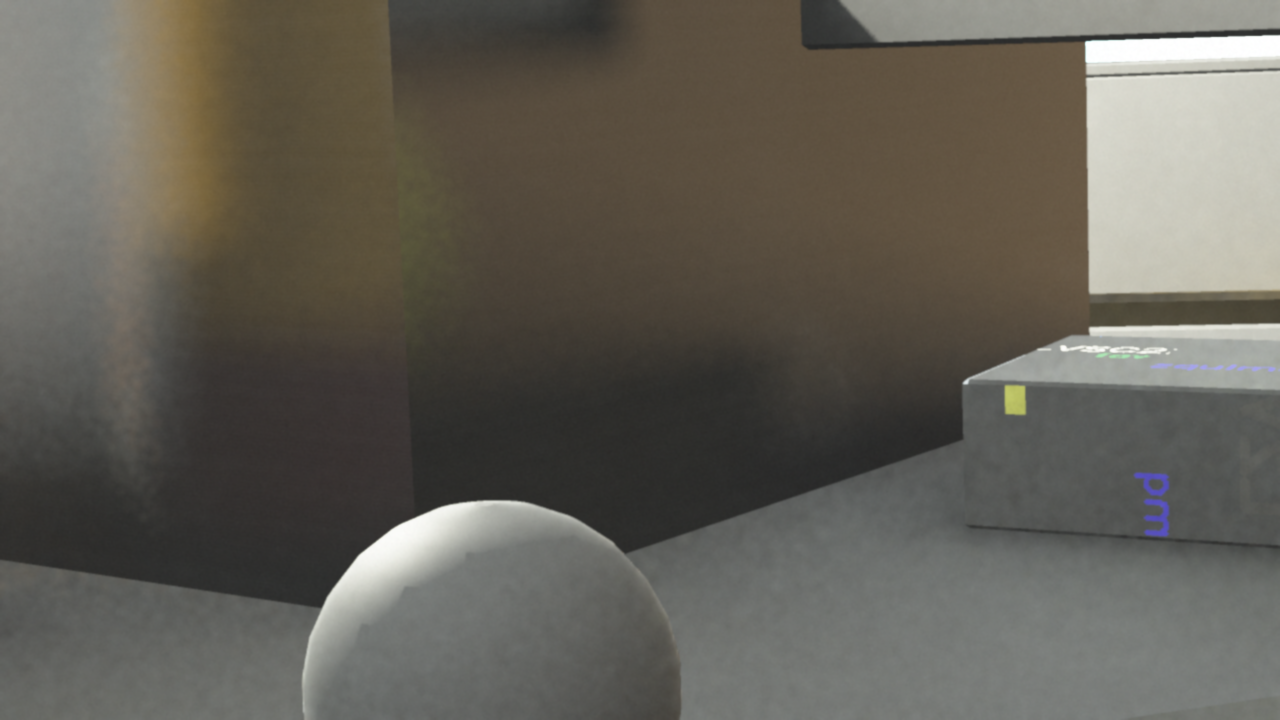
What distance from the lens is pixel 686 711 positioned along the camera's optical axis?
0.325m

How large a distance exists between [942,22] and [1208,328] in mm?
985

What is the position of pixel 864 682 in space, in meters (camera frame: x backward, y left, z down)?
(-0.336, -0.033, 0.047)

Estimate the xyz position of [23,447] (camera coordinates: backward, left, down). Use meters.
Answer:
(-0.435, 0.116, 0.017)

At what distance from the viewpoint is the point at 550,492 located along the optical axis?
40.8 cm

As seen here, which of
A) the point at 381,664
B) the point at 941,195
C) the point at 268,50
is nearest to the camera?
the point at 381,664

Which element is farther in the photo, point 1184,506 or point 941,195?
point 941,195

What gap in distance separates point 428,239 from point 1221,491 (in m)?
0.150

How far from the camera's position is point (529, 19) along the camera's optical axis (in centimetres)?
39.7

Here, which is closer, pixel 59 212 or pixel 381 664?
pixel 381 664

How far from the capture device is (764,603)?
1.266ft

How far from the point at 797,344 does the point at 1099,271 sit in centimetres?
99.0

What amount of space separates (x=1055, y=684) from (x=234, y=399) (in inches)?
6.00

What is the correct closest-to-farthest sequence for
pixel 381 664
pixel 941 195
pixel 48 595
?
pixel 381 664
pixel 48 595
pixel 941 195

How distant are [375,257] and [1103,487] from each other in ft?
0.468

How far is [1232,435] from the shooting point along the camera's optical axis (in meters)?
0.412

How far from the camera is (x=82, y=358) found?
0.422 meters

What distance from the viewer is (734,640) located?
363 millimetres

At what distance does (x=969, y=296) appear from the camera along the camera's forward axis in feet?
1.751

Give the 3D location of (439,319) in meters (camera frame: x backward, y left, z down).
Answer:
(-0.382, 0.033, -0.007)

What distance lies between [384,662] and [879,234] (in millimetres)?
274

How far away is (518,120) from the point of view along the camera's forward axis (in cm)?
39.6
